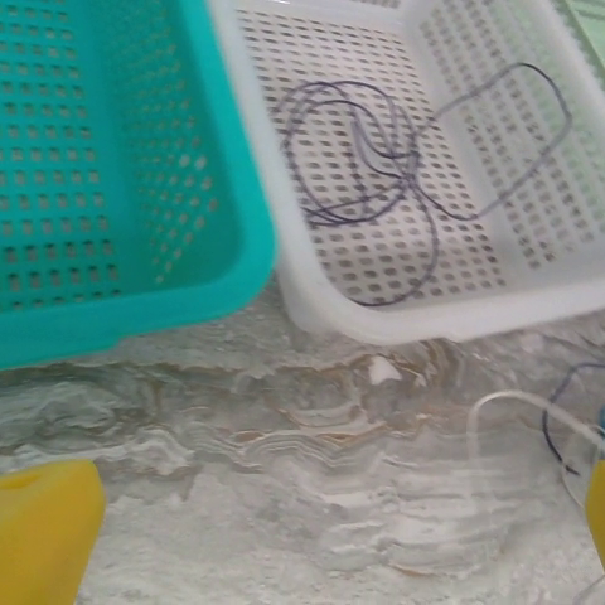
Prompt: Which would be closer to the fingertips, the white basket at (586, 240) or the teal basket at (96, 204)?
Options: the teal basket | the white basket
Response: the teal basket

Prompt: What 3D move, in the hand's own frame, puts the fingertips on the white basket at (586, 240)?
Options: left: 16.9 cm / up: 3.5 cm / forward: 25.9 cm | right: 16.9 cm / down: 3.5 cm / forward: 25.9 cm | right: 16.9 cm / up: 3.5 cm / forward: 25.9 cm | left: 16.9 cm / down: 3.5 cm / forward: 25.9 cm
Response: right: 16.9 cm / down: 3.5 cm / forward: 25.9 cm

